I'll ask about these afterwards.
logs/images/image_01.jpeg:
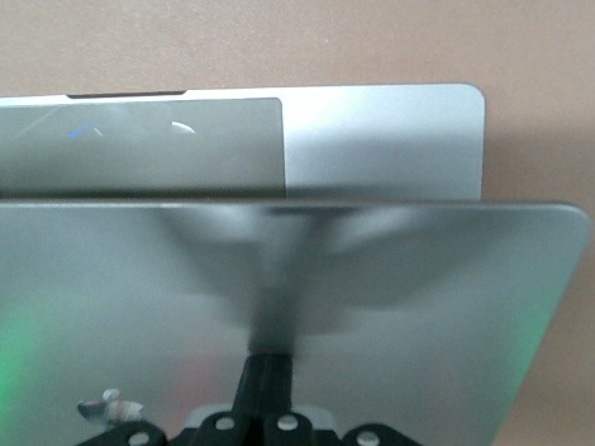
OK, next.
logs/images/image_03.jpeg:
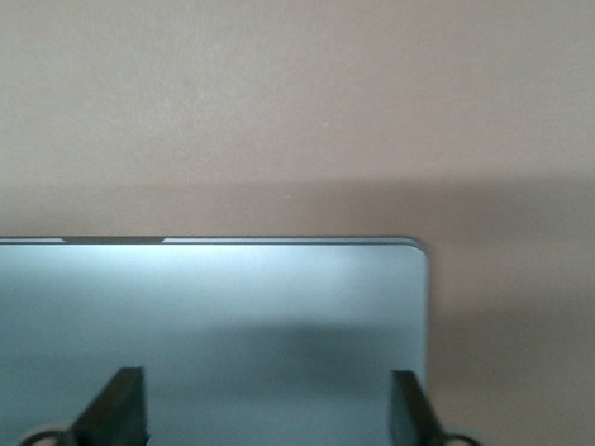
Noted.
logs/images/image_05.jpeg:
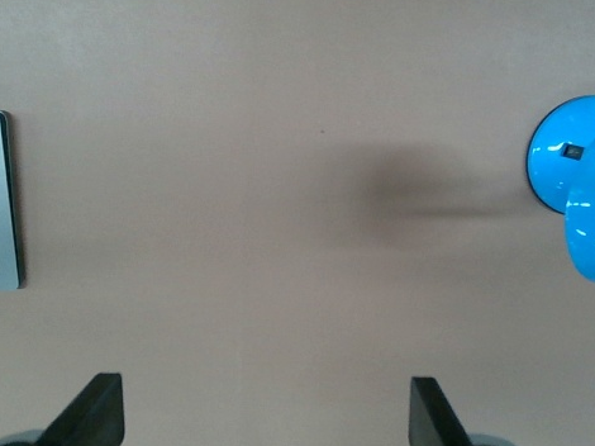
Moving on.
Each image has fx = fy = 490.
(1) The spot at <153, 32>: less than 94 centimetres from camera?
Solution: yes
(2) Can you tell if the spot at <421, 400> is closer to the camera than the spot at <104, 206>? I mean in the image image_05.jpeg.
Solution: yes
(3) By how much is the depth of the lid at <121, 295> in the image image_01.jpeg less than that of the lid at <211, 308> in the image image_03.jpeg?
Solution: 9.7 centimetres
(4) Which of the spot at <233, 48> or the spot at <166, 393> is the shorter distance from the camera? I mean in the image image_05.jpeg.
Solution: the spot at <233, 48>
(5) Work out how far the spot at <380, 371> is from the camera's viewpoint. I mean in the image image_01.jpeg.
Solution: 15.9 centimetres
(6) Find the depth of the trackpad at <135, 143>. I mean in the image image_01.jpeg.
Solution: 21.7 centimetres
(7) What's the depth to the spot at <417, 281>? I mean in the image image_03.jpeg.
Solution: 23.5 centimetres
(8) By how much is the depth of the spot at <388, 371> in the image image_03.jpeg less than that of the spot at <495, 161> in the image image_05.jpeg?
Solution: 32.3 centimetres
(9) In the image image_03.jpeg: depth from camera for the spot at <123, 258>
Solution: 24.6 centimetres
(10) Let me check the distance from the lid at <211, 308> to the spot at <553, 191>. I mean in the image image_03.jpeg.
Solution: 17.5 centimetres
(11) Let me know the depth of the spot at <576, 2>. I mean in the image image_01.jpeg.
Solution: 19.5 centimetres
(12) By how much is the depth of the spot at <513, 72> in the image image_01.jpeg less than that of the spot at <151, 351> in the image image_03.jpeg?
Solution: 4.9 centimetres
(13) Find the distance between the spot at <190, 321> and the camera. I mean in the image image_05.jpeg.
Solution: 61.2 centimetres
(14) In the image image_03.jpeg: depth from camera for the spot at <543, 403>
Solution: 24.6 centimetres
